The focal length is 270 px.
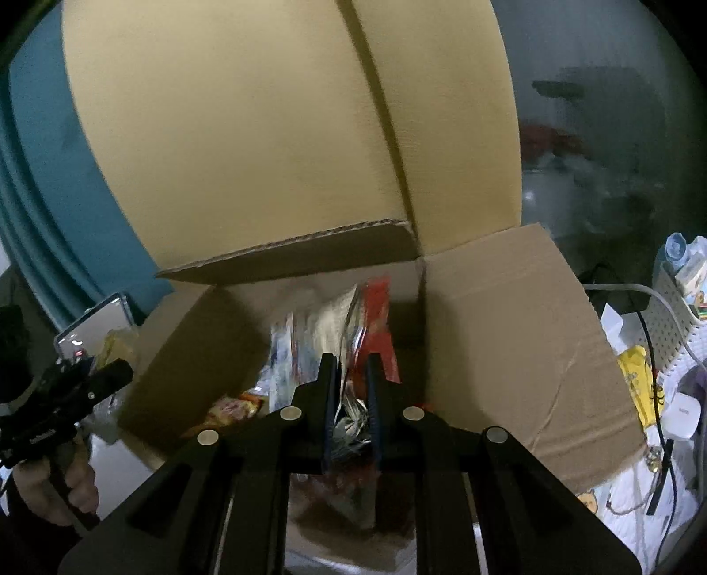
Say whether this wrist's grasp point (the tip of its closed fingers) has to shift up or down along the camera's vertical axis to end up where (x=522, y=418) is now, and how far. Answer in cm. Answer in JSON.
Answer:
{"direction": "down", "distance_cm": 2.5}

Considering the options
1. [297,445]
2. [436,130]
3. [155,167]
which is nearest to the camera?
[297,445]

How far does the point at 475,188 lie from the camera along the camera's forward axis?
18.1cm

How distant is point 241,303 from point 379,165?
248 mm

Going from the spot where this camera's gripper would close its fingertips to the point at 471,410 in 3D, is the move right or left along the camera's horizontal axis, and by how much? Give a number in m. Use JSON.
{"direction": "right", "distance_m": 0.060}

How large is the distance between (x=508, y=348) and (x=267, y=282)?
0.863 feet

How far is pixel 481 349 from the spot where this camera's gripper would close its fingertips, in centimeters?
7.6

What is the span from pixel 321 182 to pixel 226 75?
0.13m

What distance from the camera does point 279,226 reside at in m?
0.26

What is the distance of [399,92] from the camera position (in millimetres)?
143

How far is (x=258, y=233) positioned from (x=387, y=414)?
0.24 meters

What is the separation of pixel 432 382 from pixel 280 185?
0.669 ft

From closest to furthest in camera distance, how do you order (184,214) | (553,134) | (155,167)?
(155,167), (184,214), (553,134)

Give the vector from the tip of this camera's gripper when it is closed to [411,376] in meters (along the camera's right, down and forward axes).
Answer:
(0.067, 0.063, 0.163)

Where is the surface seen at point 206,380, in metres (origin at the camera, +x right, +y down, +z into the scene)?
(-0.181, 0.116, 0.294)

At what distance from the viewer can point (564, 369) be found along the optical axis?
103 mm

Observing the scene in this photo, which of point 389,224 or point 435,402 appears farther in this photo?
point 389,224

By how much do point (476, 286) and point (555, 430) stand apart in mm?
116

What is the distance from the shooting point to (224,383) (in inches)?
12.65

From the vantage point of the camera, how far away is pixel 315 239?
17.2 centimetres

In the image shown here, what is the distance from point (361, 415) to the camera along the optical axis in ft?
0.38

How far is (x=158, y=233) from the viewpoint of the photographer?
0.28 m

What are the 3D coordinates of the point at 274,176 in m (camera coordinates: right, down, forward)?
(-0.069, -0.101, 0.224)

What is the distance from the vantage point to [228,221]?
0.26 m

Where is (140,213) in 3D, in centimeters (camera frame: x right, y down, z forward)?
(-26.3, -9.3, 25.6)

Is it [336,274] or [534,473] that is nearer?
[534,473]
